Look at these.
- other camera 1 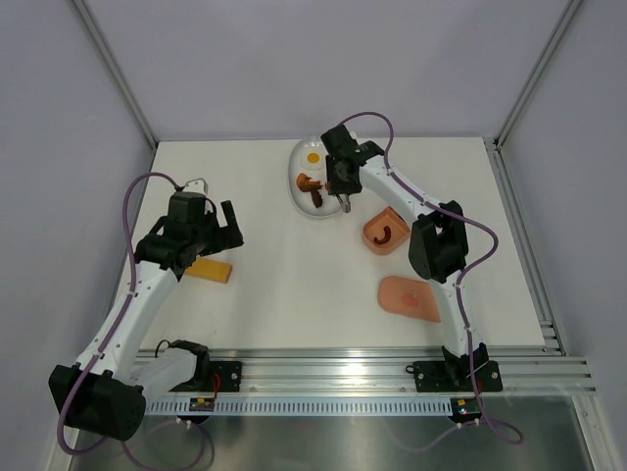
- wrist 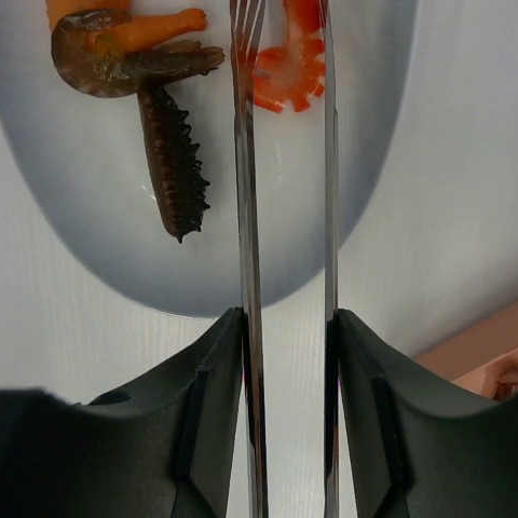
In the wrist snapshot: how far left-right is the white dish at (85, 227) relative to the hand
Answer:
left 0.106 m
